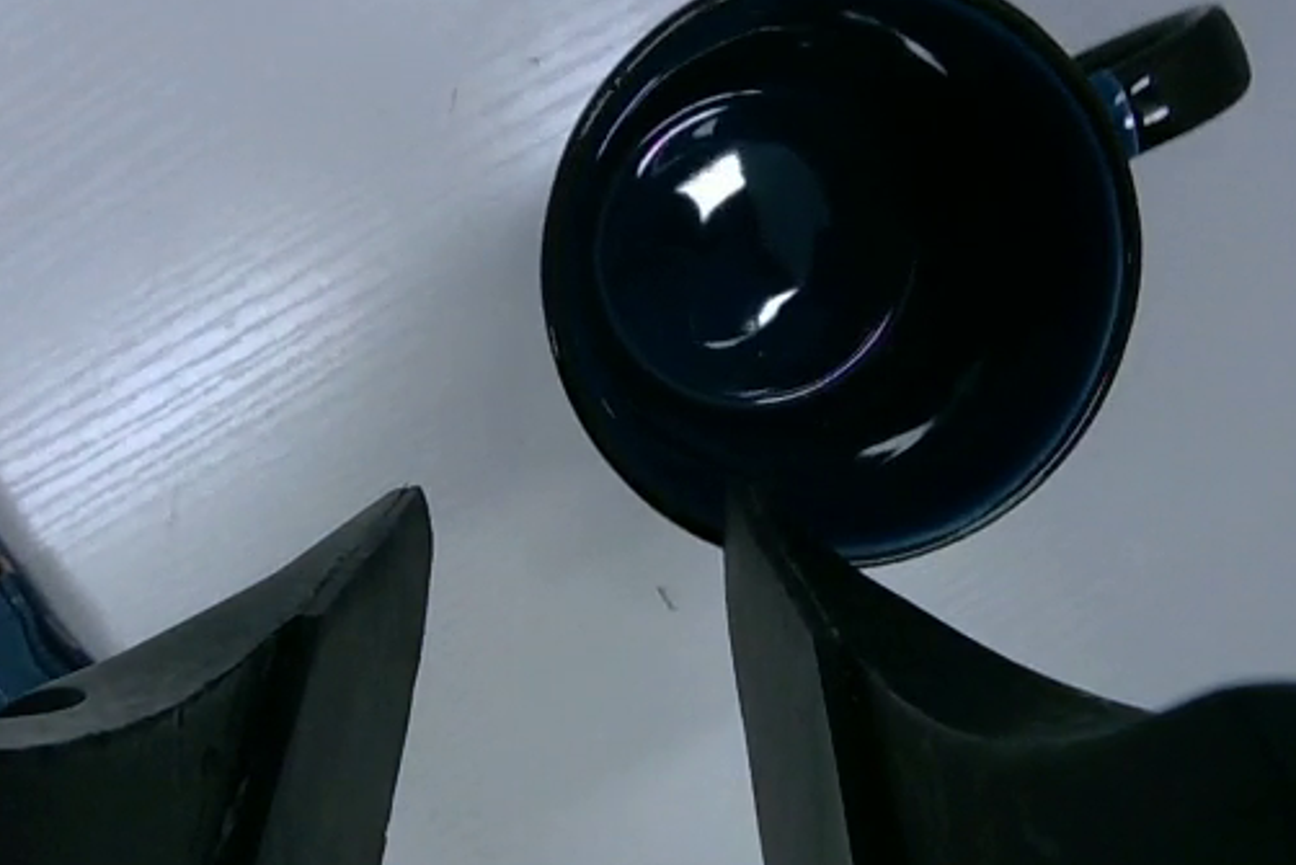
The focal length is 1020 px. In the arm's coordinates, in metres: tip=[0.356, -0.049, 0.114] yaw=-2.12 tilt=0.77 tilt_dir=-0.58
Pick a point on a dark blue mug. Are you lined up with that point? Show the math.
Dark blue mug: pixel (845, 223)
Spot straight below the gripper: (577, 419)
Offset right in the image ≈ 0.060 m
Offset up in the image ≈ 0.044 m
Image right, in the arm's axes = (cos(yaw), sin(yaw)) = (cos(-2.12), sin(-2.12)) = (-0.522, -0.853)
Image up, in the arm's axes = (-sin(yaw), cos(yaw)) = (0.853, -0.522)
Move = offset right × image right + offset up × image up = 0.060 × (-0.522, -0.853) + 0.044 × (0.853, -0.522) = (0.006, -0.074) m
Goal = tip + move = (0.356, -0.049) + (0.006, -0.074) = (0.362, -0.123) m
Distance to move = √(0.006² + (-0.074)²) = 0.074 m
Lined up (within 0.02 m)? 0.074 ≥ 0.02, so no
